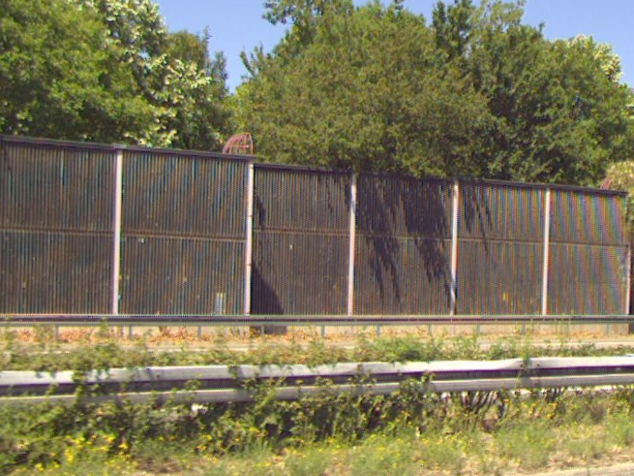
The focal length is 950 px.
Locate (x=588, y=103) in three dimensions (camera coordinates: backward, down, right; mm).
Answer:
(-66314, -9003, 19030)

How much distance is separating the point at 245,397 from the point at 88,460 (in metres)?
1.91

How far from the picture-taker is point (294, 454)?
24.7ft

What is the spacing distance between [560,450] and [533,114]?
33.8 metres

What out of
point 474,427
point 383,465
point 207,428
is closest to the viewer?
point 383,465

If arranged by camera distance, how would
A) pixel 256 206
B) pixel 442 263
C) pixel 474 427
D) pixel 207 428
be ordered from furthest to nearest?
1. pixel 442 263
2. pixel 256 206
3. pixel 474 427
4. pixel 207 428

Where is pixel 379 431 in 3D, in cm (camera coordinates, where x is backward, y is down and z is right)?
(-831, 164, 56)

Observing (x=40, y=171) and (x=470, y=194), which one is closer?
(x=40, y=171)

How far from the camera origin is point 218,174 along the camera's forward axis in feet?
95.6

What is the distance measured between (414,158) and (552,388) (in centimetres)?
2310

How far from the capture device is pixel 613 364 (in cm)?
1029

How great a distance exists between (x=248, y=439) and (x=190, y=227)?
68.7ft

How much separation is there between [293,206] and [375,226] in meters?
3.04

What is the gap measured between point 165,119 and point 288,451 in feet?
138

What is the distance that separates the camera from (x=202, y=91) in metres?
47.2

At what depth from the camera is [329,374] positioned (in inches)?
336

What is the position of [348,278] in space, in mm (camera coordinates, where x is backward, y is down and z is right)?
(-32562, 1338, 1124)

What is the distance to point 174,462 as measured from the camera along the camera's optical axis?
7528 millimetres

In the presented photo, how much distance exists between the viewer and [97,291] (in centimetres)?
2801

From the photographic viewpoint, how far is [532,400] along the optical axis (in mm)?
11140

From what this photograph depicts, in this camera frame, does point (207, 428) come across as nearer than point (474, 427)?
Yes

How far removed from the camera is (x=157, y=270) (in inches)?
1126

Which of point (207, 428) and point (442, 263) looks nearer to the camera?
point (207, 428)
